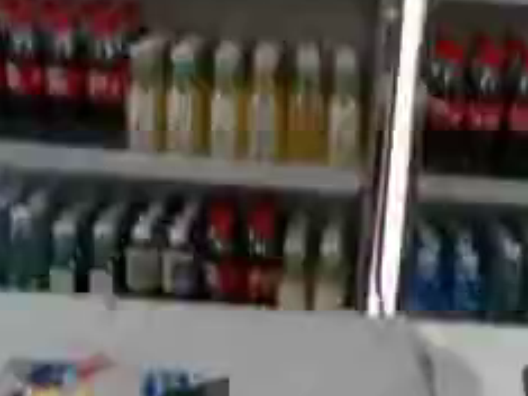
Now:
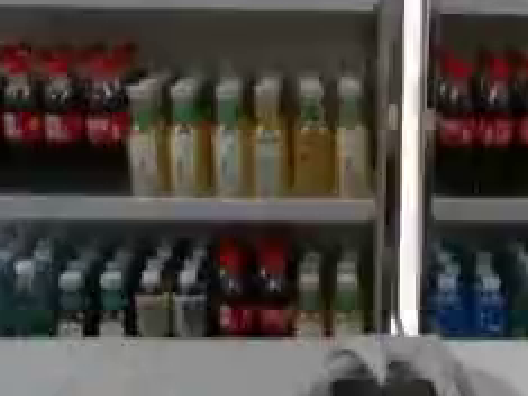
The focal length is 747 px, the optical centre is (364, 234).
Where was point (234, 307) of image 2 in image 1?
[221, 266]
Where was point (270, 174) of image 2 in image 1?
[264, 140]
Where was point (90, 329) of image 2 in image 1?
[81, 277]
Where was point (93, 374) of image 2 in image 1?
[87, 332]
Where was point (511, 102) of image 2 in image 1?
[502, 88]
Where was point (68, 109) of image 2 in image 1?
[70, 63]
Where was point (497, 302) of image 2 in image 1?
[475, 280]
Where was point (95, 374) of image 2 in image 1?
[89, 332]
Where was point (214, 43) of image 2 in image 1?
[216, 9]
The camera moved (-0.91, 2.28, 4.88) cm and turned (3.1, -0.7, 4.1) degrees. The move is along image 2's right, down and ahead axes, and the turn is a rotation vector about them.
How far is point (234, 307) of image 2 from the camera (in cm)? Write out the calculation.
Match in image 1: (221, 266)
Lens distortion: small
Without the rotation = (221, 266) rotated by (-3.1, 0.7, -4.1) degrees = (234, 316)
Shift in y = 316 − 307 = 9 px, too small to triangulate
Estimated depth ≈ 134.3 cm
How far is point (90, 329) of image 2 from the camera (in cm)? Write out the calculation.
Match in image 1: (81, 277)
Lens distortion: small
Without the rotation = (81, 277) rotated by (-3.1, 0.7, -4.1) degrees = (95, 337)
Shift in y = 337 − 329 = 8 px, too small to triangulate
Estimated depth ≈ 136.9 cm
